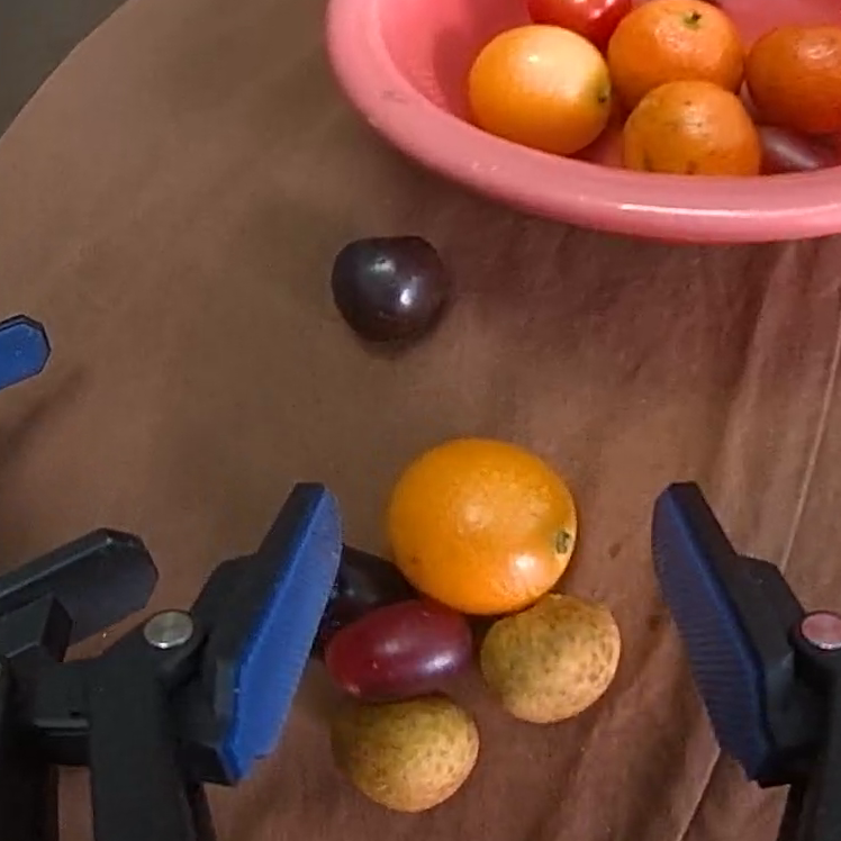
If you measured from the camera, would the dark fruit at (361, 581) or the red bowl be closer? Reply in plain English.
Comparing how far the dark fruit at (361, 581) and the red bowl are from the camera, the nearer is the red bowl.
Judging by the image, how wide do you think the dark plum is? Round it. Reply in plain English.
The physical width of the dark plum comes out to 3 cm.
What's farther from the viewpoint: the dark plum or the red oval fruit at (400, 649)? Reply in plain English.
When the dark plum and the red oval fruit at (400, 649) are compared by camera distance, the farther is the dark plum.
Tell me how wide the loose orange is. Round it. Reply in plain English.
The width of the loose orange is 4 cm.
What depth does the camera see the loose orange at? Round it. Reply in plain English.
In camera coordinates, the loose orange has a depth of 12 cm.
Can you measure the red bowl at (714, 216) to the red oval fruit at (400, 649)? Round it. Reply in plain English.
From the red bowl to the red oval fruit at (400, 649) it is 9 cm.
